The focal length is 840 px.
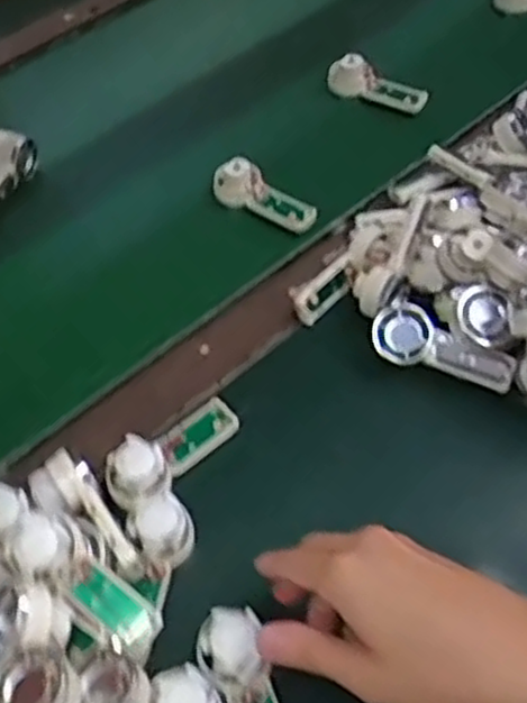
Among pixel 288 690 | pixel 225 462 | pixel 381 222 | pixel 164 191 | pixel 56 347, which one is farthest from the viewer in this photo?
pixel 164 191

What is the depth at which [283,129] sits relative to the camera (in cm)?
83.9

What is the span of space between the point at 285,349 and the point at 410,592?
0.785 ft

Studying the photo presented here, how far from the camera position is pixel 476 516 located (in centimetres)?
53.1

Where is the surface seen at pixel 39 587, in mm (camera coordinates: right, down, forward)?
(-115, 121, 430)

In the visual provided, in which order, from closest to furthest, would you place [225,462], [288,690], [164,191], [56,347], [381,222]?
[288,690], [225,462], [381,222], [56,347], [164,191]

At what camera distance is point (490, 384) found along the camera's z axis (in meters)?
0.57

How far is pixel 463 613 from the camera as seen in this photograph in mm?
384

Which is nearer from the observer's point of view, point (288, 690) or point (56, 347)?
point (288, 690)

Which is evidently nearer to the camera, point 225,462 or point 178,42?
point 225,462

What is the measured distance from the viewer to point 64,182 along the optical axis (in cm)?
93.7

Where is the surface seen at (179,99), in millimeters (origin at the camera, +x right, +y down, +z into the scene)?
(-88, -263, 860)

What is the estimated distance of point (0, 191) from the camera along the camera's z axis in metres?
0.69

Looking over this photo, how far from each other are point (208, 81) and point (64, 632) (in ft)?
1.90

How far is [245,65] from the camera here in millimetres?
812

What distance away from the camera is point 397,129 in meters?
0.79

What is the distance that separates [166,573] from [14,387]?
0.989 ft

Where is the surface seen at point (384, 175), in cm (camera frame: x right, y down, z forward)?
(11.6, -17.0, 81.8)

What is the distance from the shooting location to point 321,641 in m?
0.41

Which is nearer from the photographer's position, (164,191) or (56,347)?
(56,347)

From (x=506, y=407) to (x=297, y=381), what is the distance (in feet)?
0.44

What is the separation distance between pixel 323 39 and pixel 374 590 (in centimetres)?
55.3

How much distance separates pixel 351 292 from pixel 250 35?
1.699ft
